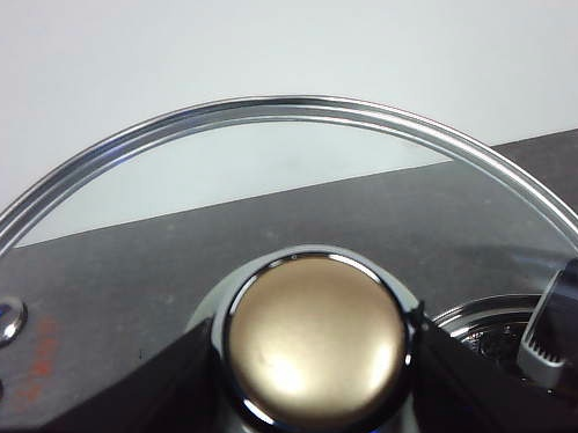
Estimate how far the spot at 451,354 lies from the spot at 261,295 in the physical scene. 4 centimeters
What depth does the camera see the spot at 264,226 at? 79 centimeters
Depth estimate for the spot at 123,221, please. 84 centimeters
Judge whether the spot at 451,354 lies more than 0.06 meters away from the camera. yes
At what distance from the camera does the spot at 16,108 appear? 73 centimeters
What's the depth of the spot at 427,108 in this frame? 80 centimeters
